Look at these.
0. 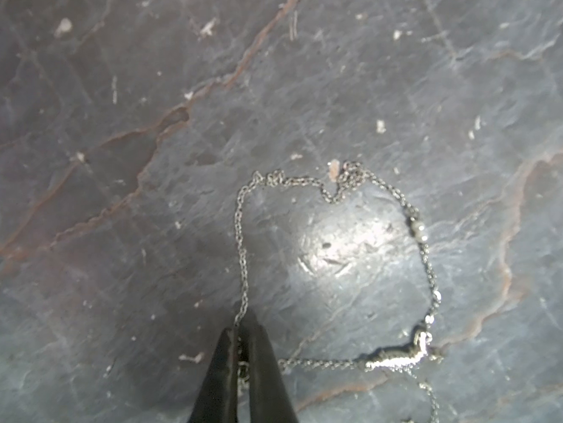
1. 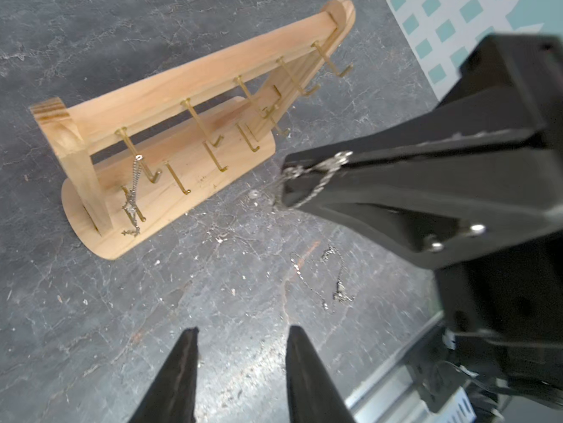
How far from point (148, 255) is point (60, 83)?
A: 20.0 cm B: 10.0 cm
A
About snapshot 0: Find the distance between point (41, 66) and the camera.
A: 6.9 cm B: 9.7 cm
A
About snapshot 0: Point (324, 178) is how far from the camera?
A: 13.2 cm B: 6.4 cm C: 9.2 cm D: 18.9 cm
C
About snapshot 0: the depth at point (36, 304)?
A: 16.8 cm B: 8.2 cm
B
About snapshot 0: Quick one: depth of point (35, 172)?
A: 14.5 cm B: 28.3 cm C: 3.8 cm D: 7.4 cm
D
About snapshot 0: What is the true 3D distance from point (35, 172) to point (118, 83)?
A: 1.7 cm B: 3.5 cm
B
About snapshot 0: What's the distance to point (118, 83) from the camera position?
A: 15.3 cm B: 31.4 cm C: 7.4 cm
C
